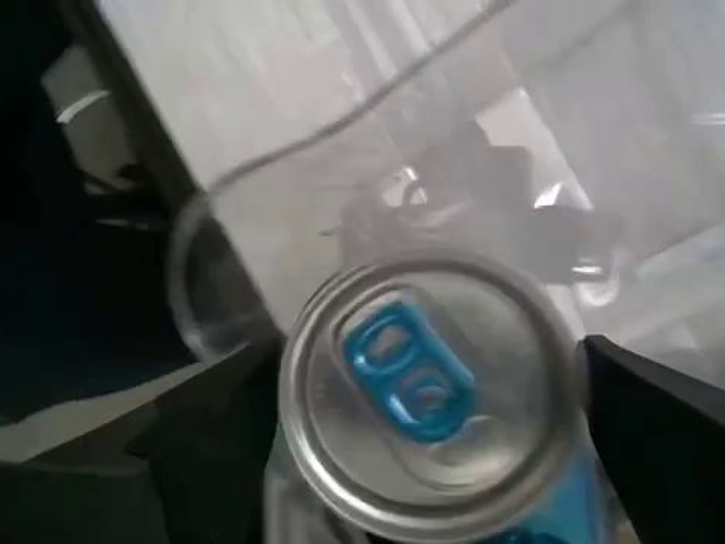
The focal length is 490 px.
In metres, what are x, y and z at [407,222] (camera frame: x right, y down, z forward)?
(0.021, -0.022, 0.223)

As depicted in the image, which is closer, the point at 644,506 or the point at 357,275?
the point at 644,506

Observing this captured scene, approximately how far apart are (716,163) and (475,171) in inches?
3.78

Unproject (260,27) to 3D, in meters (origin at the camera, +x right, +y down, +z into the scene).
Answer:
(-0.046, -0.110, 0.222)

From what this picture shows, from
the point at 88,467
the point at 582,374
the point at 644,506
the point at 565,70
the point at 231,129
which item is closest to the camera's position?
the point at 88,467

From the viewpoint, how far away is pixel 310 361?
9.9 cm

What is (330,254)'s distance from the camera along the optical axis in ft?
0.773

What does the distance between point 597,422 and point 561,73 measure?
155mm

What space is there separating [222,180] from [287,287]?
0.199 ft

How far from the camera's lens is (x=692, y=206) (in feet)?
0.636

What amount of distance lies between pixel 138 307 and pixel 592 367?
17.81 inches

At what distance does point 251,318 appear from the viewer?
253 millimetres

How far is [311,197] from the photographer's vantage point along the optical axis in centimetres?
23.2

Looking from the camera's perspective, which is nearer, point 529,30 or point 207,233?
point 529,30

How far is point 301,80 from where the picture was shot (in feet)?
0.730

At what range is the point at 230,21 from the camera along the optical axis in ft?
0.737

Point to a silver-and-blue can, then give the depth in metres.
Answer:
(423, 401), 0.096 metres

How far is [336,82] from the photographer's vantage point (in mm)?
219
